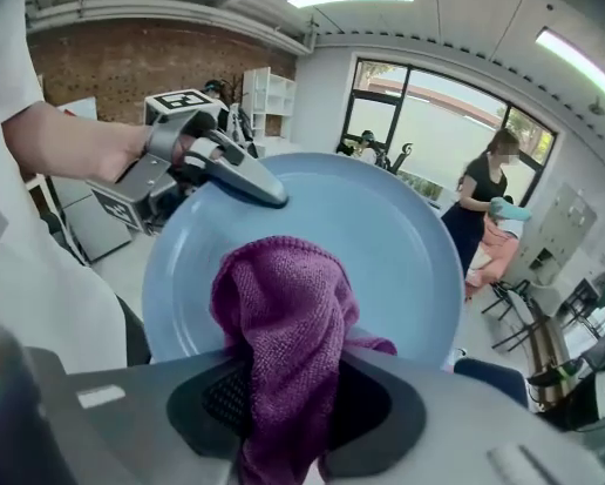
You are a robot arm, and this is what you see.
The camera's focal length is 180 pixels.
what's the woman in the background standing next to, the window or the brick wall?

she's standing next to the window.

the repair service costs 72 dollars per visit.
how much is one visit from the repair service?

one visit costs 72 dollars.

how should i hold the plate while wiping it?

grip the rim firmly and wipe gently

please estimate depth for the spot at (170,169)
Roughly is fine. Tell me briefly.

I'd say 5in.

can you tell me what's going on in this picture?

someone is using hand-held grippers to hold a blue plate and a purple cloth in a bright room, while a woman stands by the window in the background.

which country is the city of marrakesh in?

morocco

